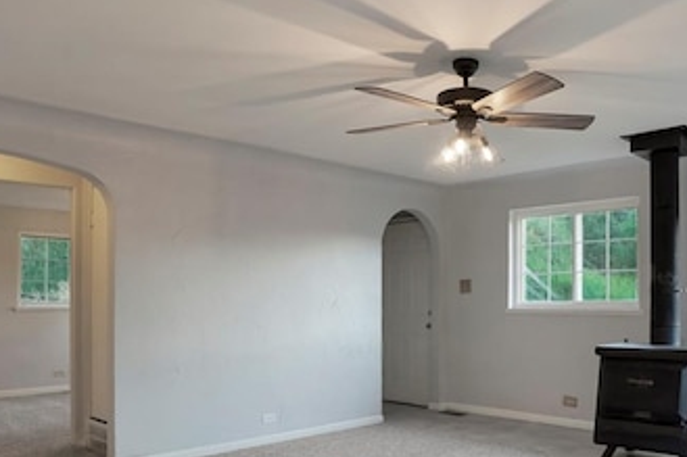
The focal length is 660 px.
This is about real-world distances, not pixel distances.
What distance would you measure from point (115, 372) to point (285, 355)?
1.37 meters

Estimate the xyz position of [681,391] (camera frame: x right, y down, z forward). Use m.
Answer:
(2.30, 1.10, 4.12)

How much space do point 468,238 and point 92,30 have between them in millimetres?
4358

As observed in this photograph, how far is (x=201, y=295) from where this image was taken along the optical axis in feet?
17.1

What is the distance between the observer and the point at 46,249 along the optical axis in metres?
9.12

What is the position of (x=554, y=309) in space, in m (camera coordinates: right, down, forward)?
(1.99, 0.76, 5.97)

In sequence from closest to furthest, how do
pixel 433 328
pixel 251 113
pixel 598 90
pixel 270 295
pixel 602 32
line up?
1. pixel 602 32
2. pixel 598 90
3. pixel 251 113
4. pixel 270 295
5. pixel 433 328

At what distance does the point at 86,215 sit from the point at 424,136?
286cm

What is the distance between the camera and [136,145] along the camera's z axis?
5024mm

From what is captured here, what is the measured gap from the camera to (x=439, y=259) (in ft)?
23.0

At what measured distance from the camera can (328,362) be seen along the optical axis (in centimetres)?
589

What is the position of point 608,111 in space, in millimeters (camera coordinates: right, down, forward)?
(1746, -766, 4241)

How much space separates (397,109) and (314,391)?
2.65 metres

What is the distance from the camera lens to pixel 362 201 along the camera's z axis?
20.6 feet

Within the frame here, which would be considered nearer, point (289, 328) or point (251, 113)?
point (251, 113)

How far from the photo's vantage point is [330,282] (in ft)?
19.6

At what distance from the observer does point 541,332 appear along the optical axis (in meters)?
6.05

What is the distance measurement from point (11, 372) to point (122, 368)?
4601 millimetres

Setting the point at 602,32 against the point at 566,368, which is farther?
the point at 566,368

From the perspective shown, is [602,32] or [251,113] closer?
[602,32]

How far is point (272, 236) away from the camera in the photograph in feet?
18.5

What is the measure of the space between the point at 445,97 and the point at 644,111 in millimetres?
1604

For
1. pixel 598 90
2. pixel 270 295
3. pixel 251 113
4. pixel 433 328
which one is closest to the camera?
pixel 598 90
